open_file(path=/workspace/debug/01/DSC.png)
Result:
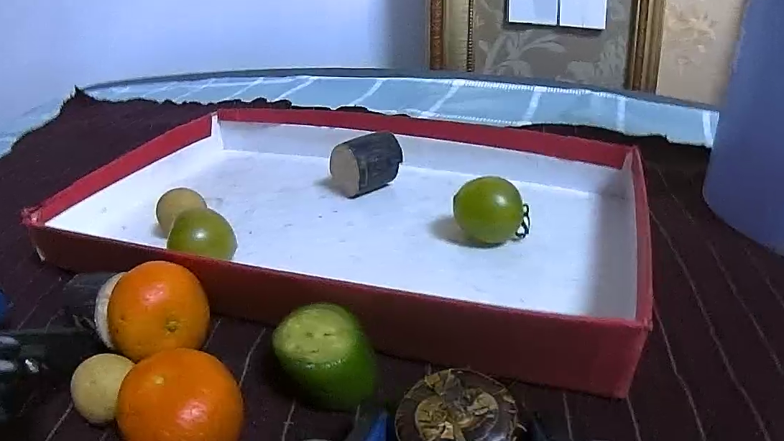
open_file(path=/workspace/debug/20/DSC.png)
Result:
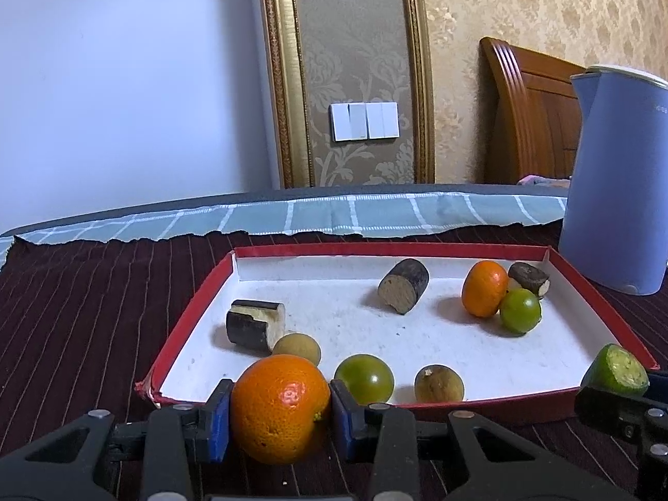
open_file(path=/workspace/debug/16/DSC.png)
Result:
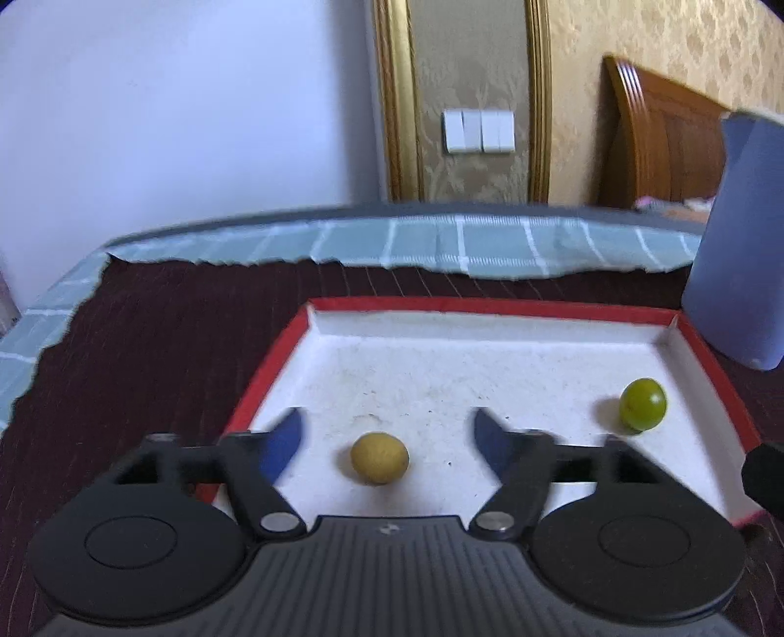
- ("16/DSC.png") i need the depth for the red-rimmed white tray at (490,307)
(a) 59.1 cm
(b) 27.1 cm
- b
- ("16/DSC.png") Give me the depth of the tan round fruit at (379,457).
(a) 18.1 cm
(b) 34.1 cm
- a
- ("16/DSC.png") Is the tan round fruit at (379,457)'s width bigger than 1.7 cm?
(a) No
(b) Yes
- b
